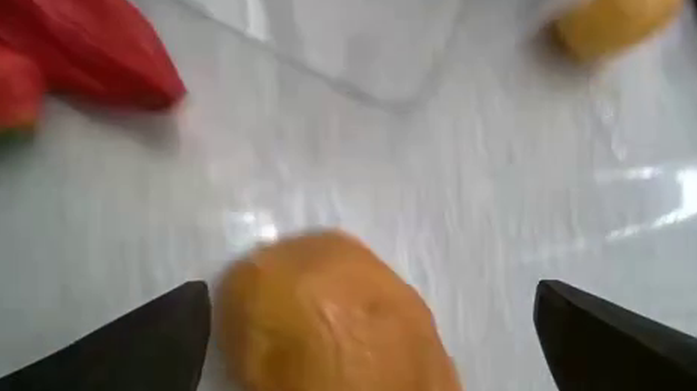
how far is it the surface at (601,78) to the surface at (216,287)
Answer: ~239 millimetres.
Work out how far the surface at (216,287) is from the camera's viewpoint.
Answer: ~179 millimetres.
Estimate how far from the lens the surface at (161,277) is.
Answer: ~174 millimetres.
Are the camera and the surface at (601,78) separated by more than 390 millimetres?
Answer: No.
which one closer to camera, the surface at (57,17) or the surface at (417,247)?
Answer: The surface at (57,17).
